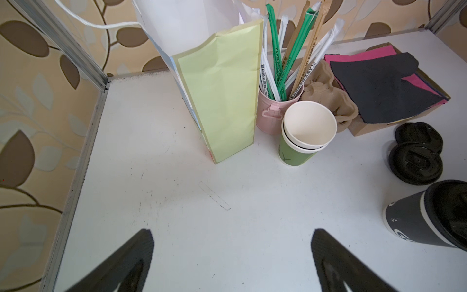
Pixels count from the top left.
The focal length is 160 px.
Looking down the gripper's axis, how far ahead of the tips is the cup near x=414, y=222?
Around 0.118 metres.

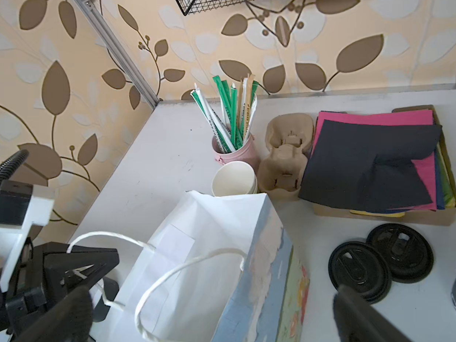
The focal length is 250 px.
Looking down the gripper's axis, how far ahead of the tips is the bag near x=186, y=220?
Around 0.182 metres.

